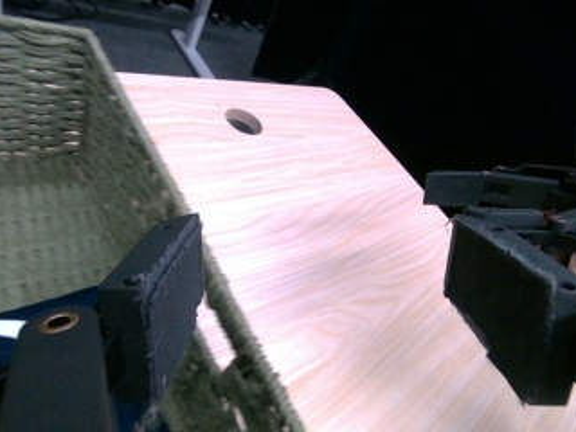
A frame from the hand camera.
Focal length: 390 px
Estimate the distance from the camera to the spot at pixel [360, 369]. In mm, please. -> approximately 335 mm
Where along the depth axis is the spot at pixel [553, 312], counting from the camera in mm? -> approximately 68 mm
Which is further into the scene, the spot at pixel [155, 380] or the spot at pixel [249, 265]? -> the spot at pixel [249, 265]
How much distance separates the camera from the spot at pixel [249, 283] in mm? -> approximately 339 mm
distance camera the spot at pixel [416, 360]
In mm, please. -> approximately 372 mm
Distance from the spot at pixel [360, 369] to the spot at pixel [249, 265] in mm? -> approximately 132 mm
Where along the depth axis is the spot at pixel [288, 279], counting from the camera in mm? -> approximately 362 mm
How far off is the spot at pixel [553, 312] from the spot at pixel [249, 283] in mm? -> approximately 286 mm
